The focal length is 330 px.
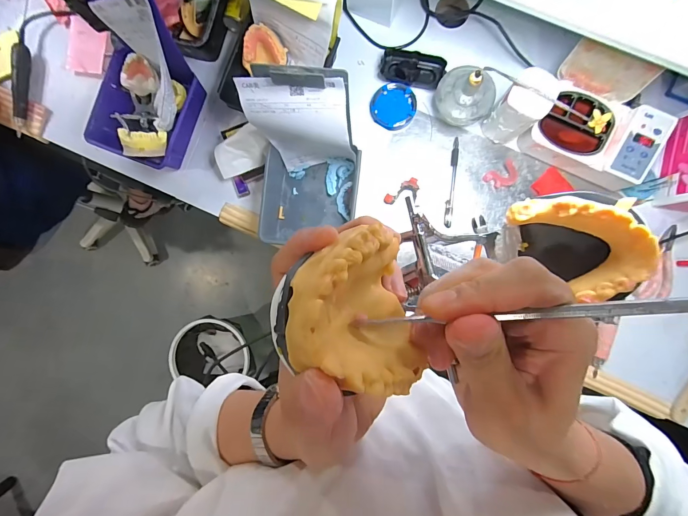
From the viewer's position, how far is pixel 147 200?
1201mm

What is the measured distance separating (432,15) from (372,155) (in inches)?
10.65

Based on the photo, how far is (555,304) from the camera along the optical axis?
13.0 cm

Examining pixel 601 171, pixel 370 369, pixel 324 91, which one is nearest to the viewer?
pixel 370 369

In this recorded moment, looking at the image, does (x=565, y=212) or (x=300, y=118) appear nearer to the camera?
(x=565, y=212)

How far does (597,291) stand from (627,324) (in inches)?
25.85

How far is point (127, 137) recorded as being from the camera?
54.0 centimetres

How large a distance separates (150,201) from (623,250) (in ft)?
4.51

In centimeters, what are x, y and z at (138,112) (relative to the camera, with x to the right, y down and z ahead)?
(-37.0, -26.3, 59.9)

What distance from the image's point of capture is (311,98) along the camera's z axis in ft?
1.44

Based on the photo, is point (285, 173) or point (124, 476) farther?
point (285, 173)

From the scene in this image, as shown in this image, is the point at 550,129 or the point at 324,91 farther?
the point at 550,129

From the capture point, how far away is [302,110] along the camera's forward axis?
0.45 meters

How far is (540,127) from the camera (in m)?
0.53

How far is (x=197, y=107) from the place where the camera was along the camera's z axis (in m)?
0.61

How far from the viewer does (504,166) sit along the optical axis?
580 mm

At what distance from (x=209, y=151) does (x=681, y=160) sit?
795 millimetres

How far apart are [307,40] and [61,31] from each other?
0.50 m

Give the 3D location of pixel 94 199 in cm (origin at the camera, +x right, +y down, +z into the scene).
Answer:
(-94.7, -22.3, 126.2)

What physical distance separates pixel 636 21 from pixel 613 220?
48.4cm

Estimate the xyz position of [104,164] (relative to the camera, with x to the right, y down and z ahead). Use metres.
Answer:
(-0.470, -0.185, 0.653)

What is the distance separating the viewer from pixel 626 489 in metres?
0.22

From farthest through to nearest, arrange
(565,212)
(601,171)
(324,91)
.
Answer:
(601,171), (324,91), (565,212)
